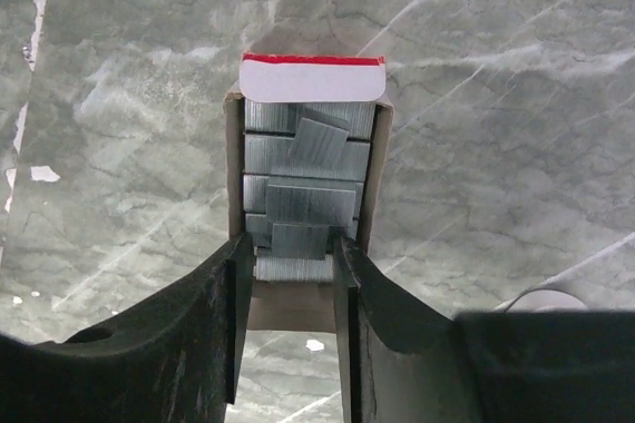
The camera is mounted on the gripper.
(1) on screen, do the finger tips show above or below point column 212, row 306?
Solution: Above
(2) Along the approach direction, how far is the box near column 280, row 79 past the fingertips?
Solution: 0.7 cm
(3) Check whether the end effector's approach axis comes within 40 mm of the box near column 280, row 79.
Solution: No
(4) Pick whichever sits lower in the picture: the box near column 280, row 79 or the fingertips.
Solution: The fingertips
